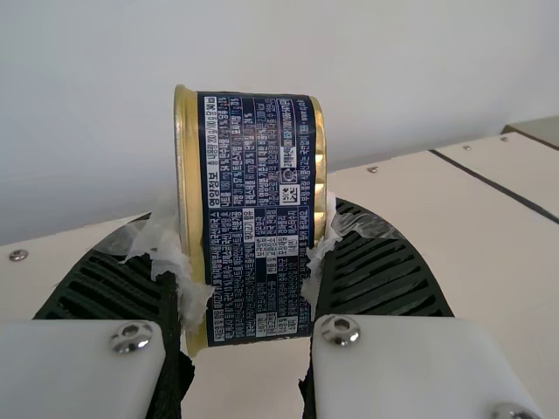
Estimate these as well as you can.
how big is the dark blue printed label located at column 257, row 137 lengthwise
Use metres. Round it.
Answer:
Roughly 0.08 metres
